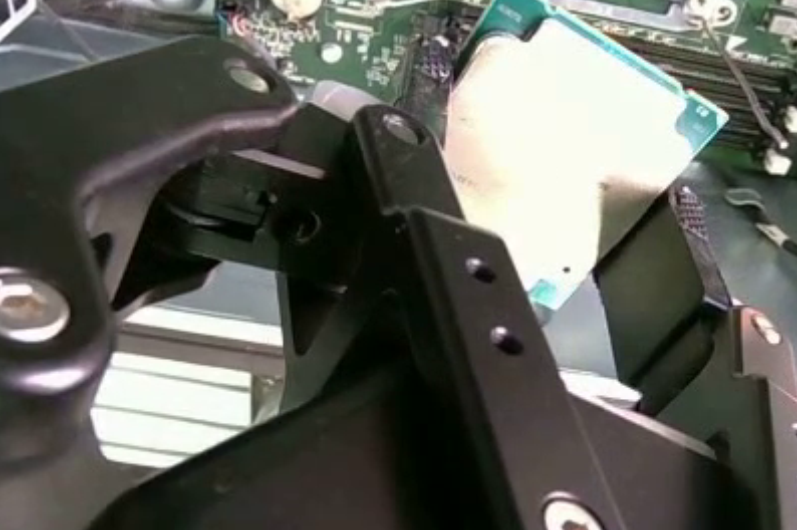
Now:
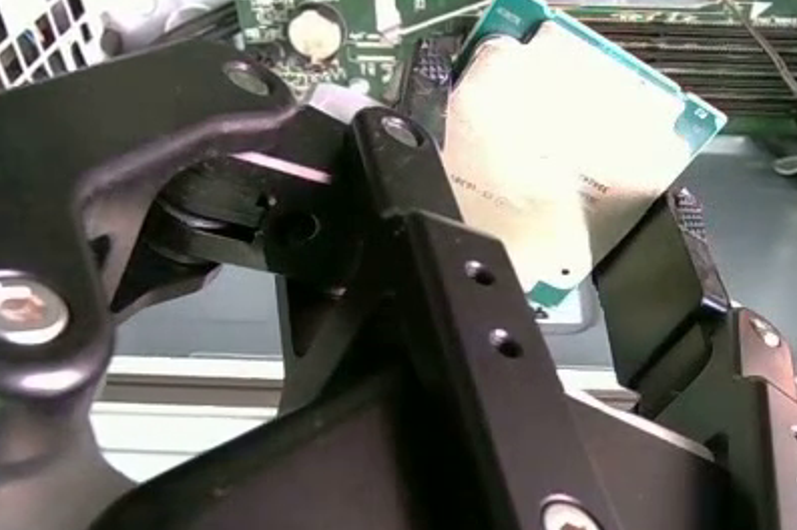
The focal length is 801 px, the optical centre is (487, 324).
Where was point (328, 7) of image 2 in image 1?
out of view
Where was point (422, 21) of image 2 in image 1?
out of view
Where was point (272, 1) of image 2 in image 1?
out of view
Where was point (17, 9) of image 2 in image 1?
out of view
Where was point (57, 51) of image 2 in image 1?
out of view
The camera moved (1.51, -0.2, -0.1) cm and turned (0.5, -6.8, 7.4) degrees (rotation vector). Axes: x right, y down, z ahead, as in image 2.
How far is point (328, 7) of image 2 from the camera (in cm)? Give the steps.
Match in image 1: out of view, so can't triangulate
Estimated depth ~ 30.3 cm
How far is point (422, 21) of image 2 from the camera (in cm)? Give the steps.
Match in image 1: out of view, so can't triangulate
Estimated depth ~ 30.5 cm
